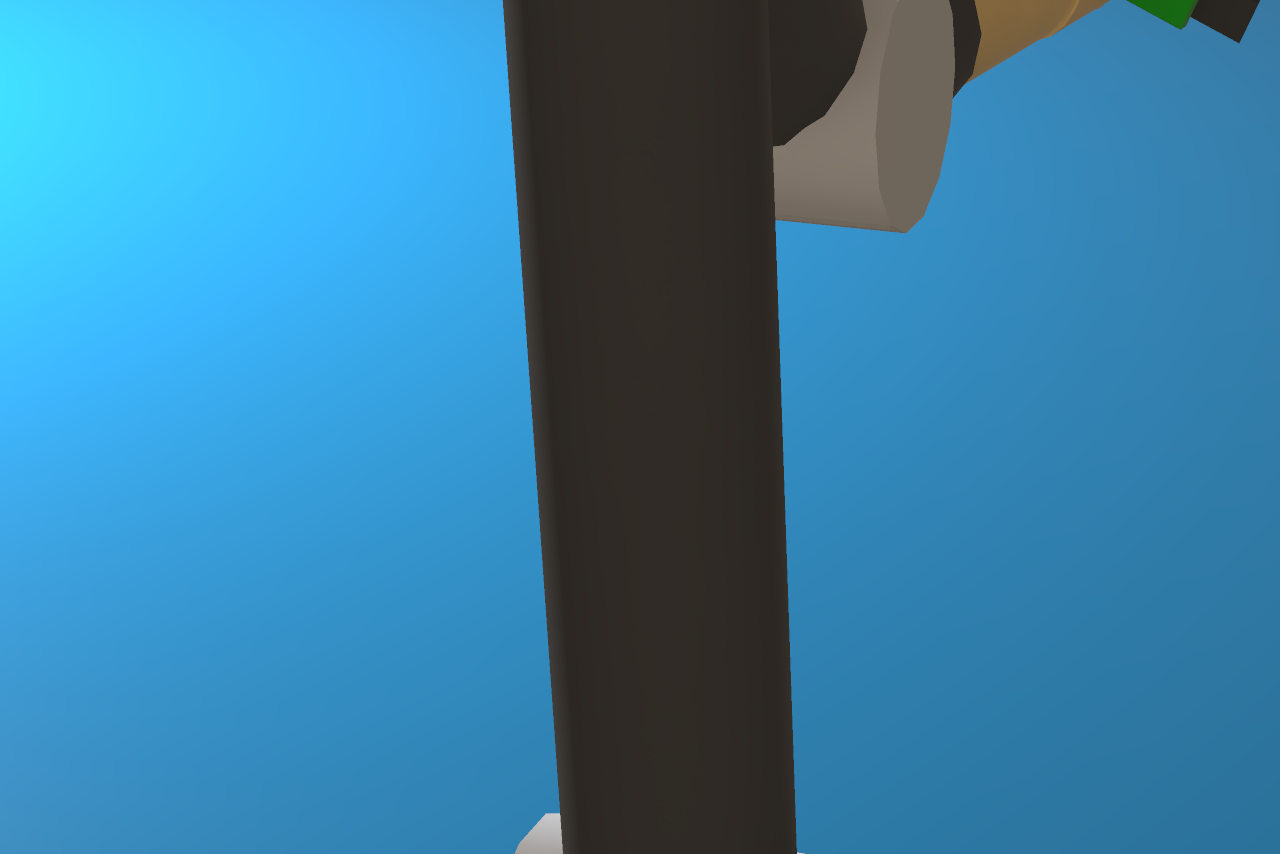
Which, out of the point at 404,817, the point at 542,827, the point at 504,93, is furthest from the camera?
the point at 504,93

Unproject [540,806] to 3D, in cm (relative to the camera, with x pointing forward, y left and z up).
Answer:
(107.6, 3.2, -12.3)

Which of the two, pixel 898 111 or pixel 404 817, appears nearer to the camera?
pixel 898 111

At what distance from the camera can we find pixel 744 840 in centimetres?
69.6

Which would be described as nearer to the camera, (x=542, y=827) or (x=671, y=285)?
(x=671, y=285)

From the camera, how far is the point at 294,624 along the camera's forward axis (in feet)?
3.987

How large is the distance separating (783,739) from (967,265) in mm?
934

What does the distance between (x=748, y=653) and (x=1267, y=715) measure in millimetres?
497

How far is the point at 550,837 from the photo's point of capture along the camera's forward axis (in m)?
0.734

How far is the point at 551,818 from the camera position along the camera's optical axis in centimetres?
74.3

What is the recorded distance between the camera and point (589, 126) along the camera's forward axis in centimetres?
62.3

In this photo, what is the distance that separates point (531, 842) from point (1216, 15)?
15.43 inches

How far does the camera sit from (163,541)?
129.2cm

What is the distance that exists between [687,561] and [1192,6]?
39.5cm

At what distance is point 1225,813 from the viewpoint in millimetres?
1066

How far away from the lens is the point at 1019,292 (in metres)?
1.572

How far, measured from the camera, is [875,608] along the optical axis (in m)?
1.223

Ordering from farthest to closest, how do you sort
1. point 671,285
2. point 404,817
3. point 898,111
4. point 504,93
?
point 504,93 → point 404,817 → point 898,111 → point 671,285

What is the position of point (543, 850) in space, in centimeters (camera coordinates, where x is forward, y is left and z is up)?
(72.9, 2.1, -9.3)

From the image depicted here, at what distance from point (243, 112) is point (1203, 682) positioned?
89.3 centimetres

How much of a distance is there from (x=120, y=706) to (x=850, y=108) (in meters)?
0.455

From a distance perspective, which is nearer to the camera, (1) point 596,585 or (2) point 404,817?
(1) point 596,585

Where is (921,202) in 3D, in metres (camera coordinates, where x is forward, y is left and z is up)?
(0.842, -0.071, 0.057)
